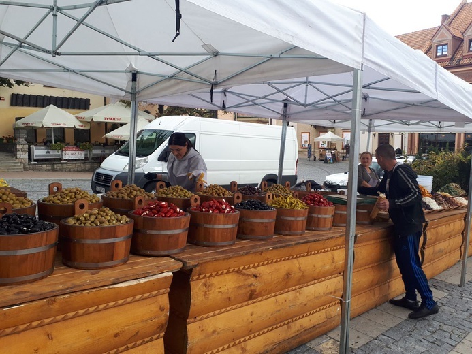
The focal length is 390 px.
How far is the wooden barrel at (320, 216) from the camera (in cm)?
388.9
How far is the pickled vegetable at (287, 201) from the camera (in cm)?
369.7
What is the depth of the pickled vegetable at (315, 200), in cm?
399.3
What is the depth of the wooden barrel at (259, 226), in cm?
331.4
